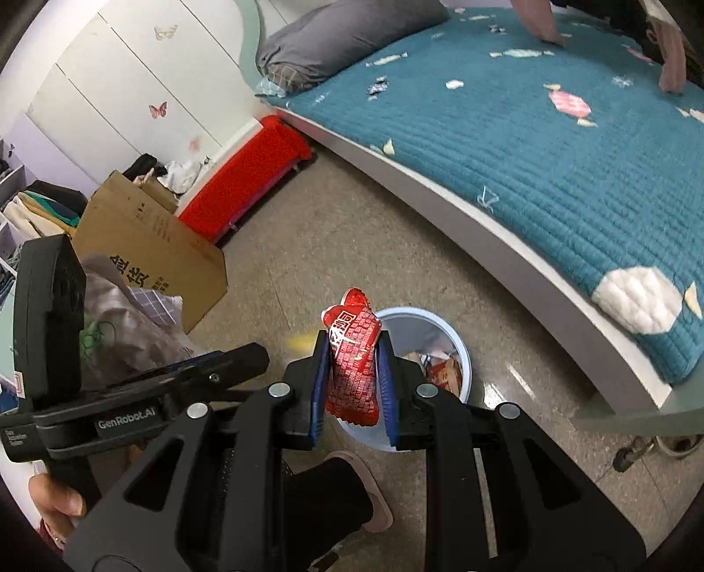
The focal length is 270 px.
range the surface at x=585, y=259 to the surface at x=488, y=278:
49.8 centimetres
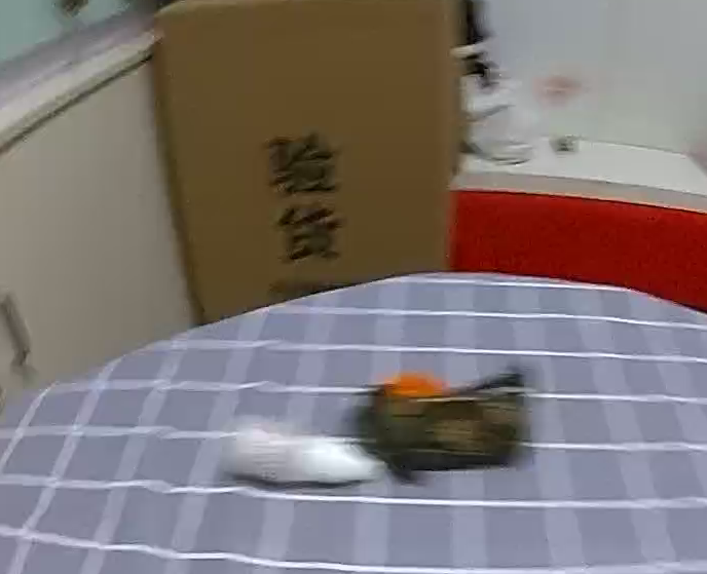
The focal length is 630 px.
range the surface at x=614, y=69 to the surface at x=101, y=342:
135.5 centimetres
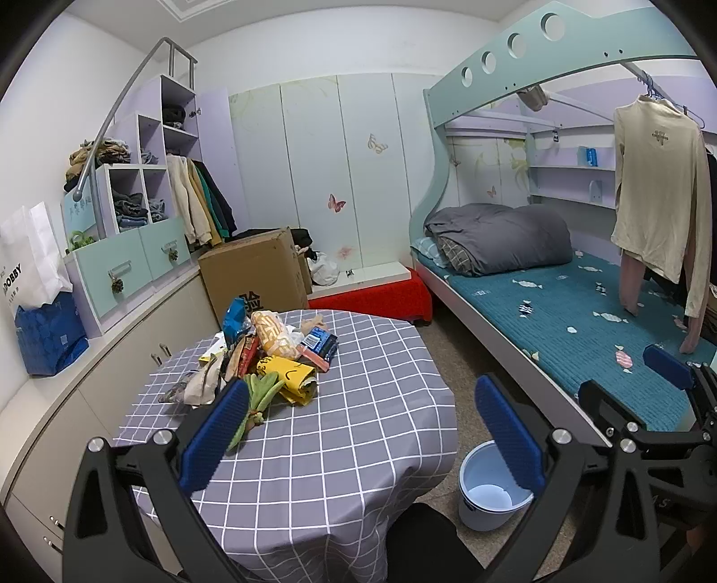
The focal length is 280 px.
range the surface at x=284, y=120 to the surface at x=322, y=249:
97.5 centimetres
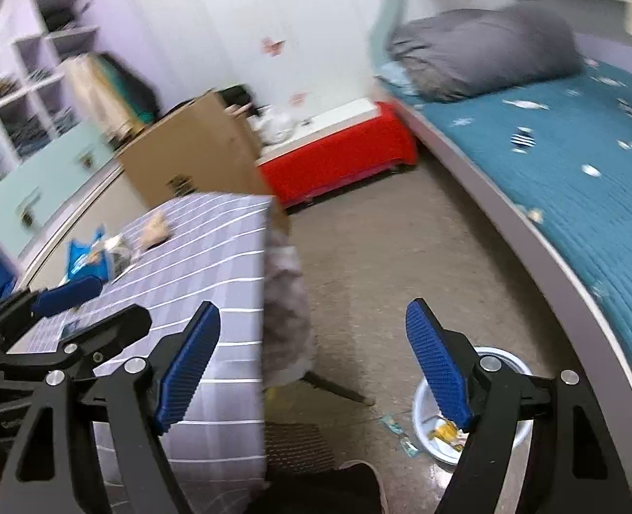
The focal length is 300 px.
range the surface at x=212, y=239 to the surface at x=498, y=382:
33.0 centimetres
